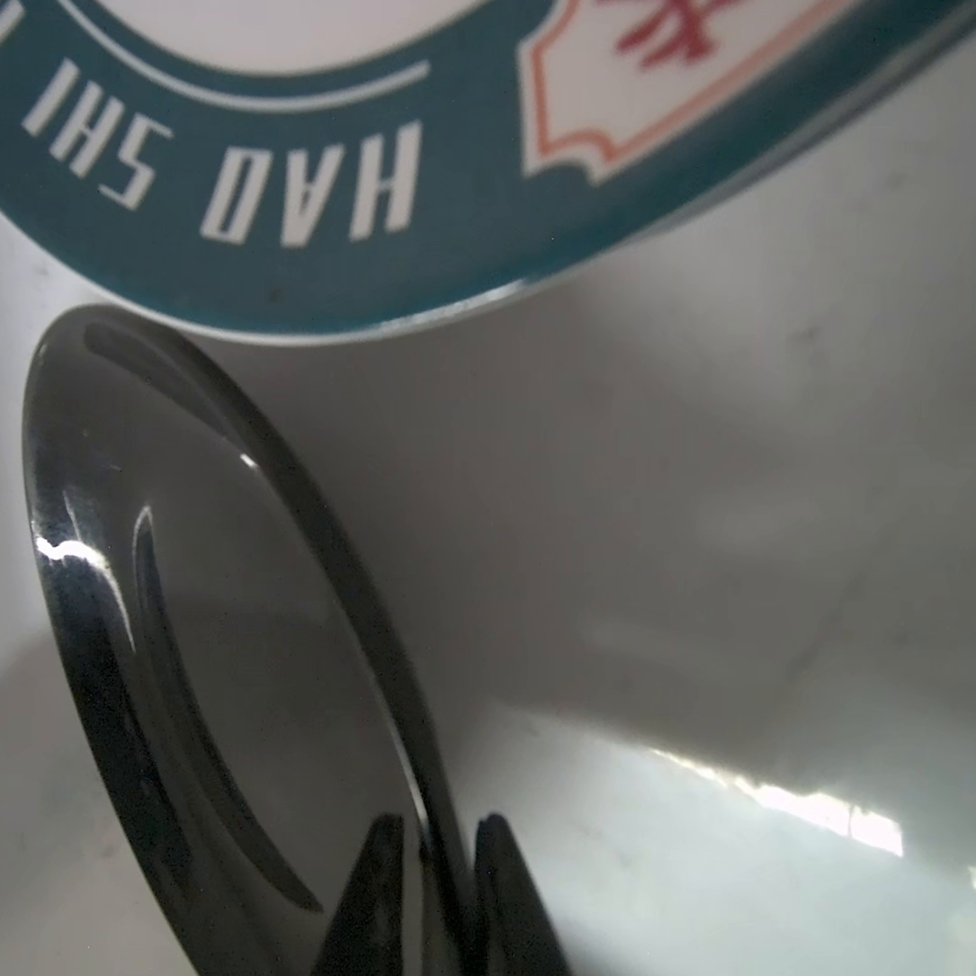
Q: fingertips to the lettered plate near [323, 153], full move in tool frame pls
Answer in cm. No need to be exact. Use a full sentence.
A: It's 1 cm to the left, 9 cm up and 1 cm forward.
